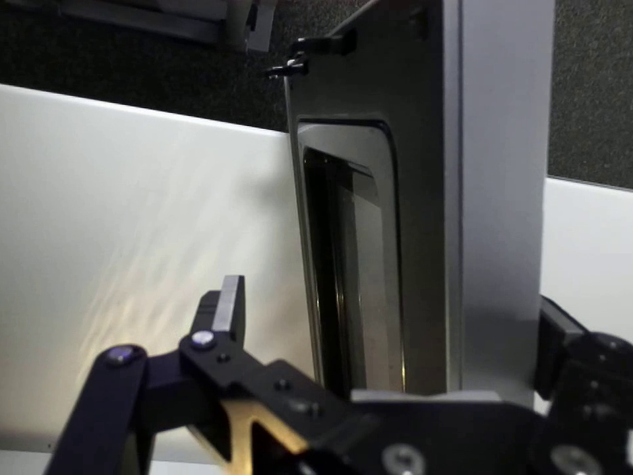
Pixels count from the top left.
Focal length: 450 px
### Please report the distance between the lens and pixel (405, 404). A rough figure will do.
roughly 9 centimeters

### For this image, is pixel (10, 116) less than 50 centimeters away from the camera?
yep

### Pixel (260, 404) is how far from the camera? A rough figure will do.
roughly 9 centimeters

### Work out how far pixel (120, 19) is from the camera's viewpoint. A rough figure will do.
roughly 107 centimeters

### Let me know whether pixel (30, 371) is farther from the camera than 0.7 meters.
nope

